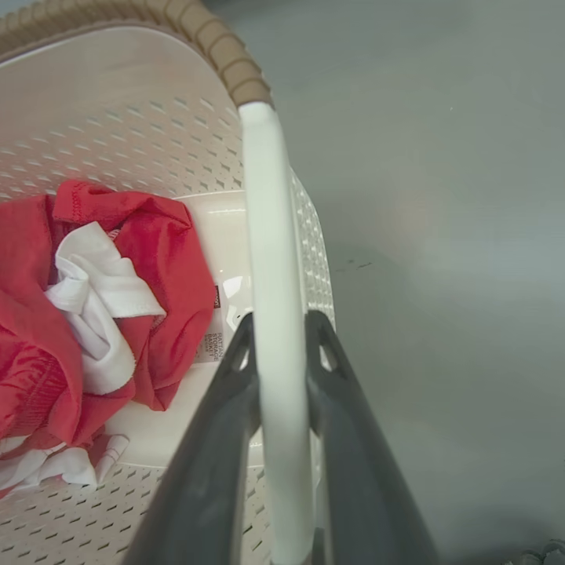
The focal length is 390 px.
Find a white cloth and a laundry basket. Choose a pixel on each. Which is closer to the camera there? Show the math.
White cloth: at (99, 293), depth ≈ 21.8 cm
Laundry basket: at (102, 91), depth ≈ 16.3 cm
Compare the depths: 16.3 < 21.8
Closer to the camera: laundry basket
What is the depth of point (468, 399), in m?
0.299
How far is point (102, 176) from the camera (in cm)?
23.6
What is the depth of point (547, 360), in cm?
28.0
